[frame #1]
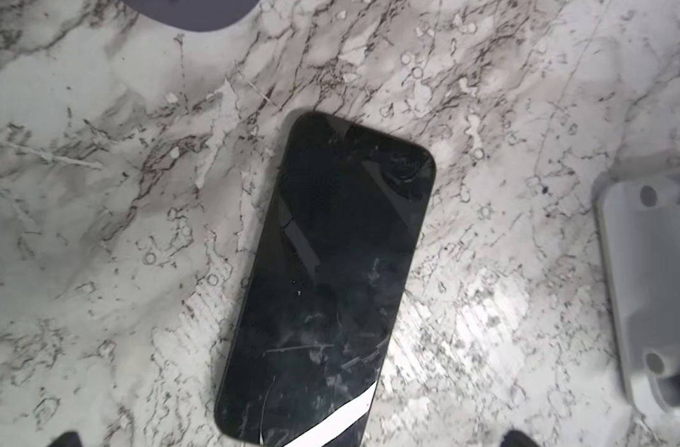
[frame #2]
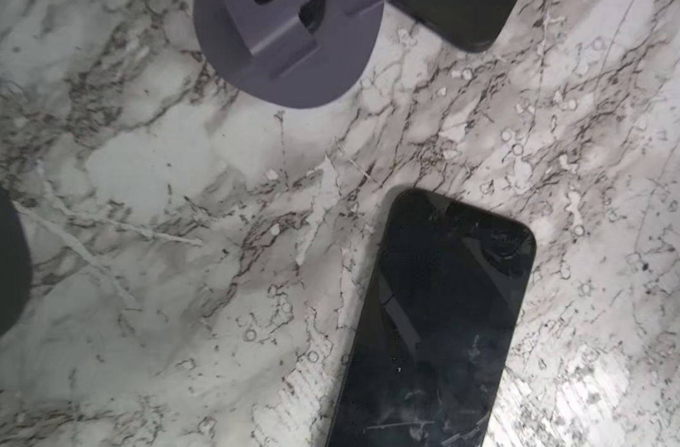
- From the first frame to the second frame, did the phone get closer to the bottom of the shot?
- Yes
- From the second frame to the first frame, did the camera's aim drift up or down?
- Down
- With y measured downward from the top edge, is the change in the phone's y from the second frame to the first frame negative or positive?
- Negative
